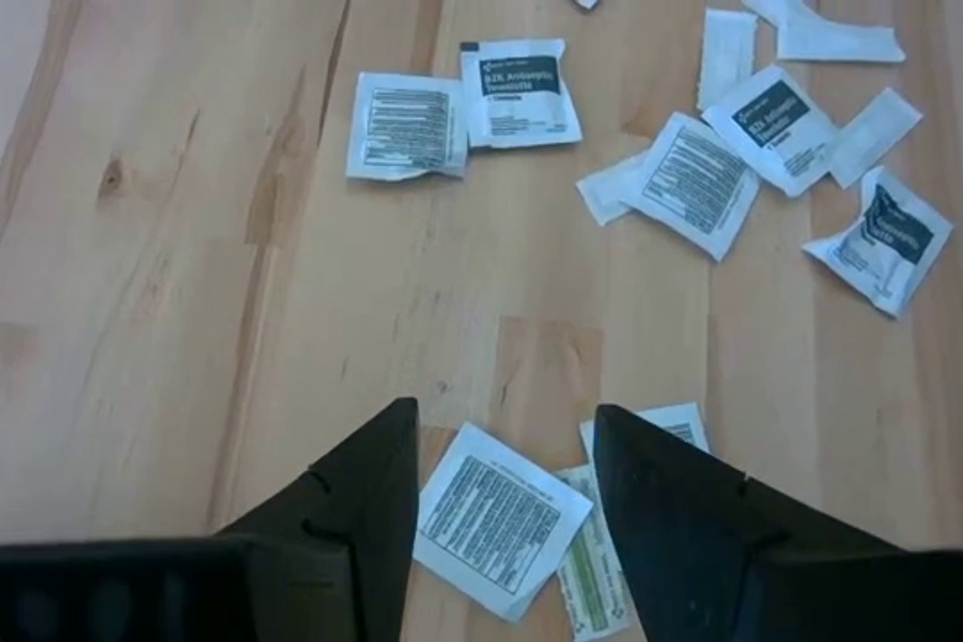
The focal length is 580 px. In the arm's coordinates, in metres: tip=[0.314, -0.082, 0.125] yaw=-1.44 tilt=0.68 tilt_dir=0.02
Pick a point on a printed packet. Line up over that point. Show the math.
Printed packet: at (494, 518)
Going straight down, the gripper lands at: (461, 473)
Offset right in the picture ≈ 0.013 m
Offset up in the picture ≈ -0.016 m
Picture right, in the arm's axes = (cos(yaw), sin(yaw)) = (cos(-1.44), sin(-1.44)) = (0.130, -0.991)
Picture up, in the arm's axes = (-sin(yaw), cos(yaw)) = (0.991, 0.130)
Move = offset right * picture right + offset up * picture up = 0.013 * (0.130, -0.991) + (-0.016) * (0.991, 0.130) = (-0.014, -0.015) m
New position = tip + move = (0.314, -0.082) + (-0.014, -0.015) = (0.300, -0.097) m
Length of the move = sqrt((-0.014)^2 + (-0.015)^2) = 0.021 m
Lined up before moving (within 0.02 m)? 0.021 >= 0.02, so no
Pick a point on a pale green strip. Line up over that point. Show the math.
Pale green strip: at (589, 575)
Going straight down, the gripper lands at: (461, 473)
Offset right in the picture ≈ 0.048 m
Offset up in the picture ≈ -0.037 m
Picture right, in the arm's axes = (cos(yaw), sin(yaw)) = (cos(-1.44), sin(-1.44)) = (0.130, -0.991)
Picture up, in the arm's axes = (-sin(yaw), cos(yaw)) = (0.991, 0.130)
Move = offset right * picture right + offset up * picture up = 0.048 * (0.130, -0.991) + (-0.037) * (0.991, 0.130) = (-0.030, -0.052) m
New position = tip + move = (0.314, -0.082) + (-0.030, -0.052) = (0.284, -0.134) m
Length of the move = sqrt((-0.030)^2 + (-0.052)^2) = 0.060 m
Lined up before moving (within 0.02 m)? 0.060 >= 0.02, so no
